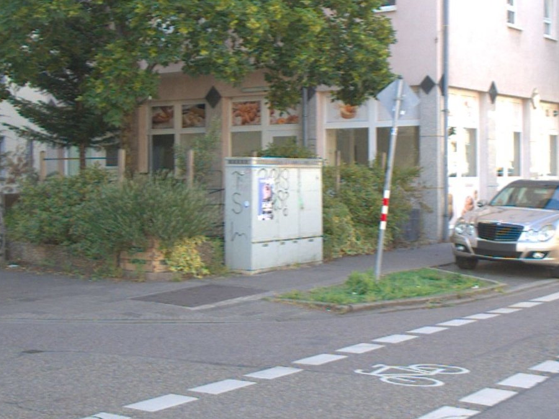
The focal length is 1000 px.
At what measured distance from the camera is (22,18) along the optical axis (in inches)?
534

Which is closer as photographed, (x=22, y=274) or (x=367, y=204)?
(x=22, y=274)

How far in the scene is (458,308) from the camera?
11862 millimetres

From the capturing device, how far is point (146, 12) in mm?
13468

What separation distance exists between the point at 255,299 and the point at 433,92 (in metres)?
10.0

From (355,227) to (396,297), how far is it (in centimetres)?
557

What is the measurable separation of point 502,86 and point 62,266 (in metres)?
12.8

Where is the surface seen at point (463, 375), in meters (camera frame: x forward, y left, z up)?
(7.63, -1.38, -1.19)

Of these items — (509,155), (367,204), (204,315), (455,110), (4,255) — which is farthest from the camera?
(509,155)

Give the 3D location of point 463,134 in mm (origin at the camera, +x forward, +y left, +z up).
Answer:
(23423, -4295, 1672)

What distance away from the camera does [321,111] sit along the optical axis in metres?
22.9

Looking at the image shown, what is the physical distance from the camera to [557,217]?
15645mm

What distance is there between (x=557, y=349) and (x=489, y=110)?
1508cm

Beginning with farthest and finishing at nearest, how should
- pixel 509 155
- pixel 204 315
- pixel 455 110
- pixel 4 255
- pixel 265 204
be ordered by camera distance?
pixel 509 155
pixel 455 110
pixel 4 255
pixel 265 204
pixel 204 315

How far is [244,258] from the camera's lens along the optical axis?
14811 millimetres

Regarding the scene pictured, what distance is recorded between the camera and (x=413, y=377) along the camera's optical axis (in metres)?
7.50

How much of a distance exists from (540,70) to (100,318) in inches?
698

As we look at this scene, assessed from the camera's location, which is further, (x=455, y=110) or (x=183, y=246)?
(x=455, y=110)

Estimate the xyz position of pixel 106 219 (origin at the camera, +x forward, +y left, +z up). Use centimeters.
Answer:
(1412, 245, -13)

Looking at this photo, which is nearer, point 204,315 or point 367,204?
point 204,315

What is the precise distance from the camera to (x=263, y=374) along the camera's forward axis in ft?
25.4

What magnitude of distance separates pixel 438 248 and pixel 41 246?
24.8 ft

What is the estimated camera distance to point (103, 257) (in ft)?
47.7
